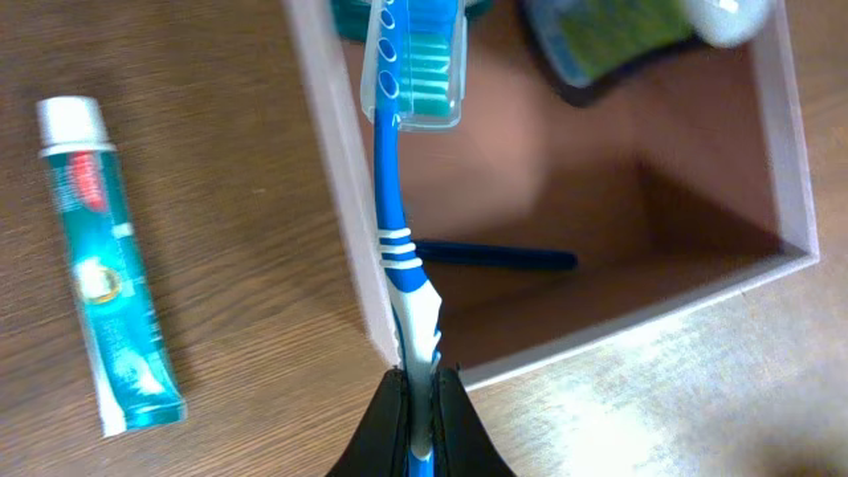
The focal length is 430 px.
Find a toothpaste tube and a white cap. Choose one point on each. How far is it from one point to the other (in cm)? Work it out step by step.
Toothpaste tube: pixel (139, 402), depth ~ 18.9 cm
White cap: pixel (69, 113), depth ~ 17.2 cm
Difference across the image ~ 12.5 cm
Depth difference = 18.9 - 17.2 = 1.7 cm
Straight-line distance = sqrt(difference across the image**2 + depth difference**2) = sqrt(12.5**2 + 1.7**2) = 12.6 cm
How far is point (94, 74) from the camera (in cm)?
19.0
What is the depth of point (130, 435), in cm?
19.7
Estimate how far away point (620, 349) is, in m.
0.274
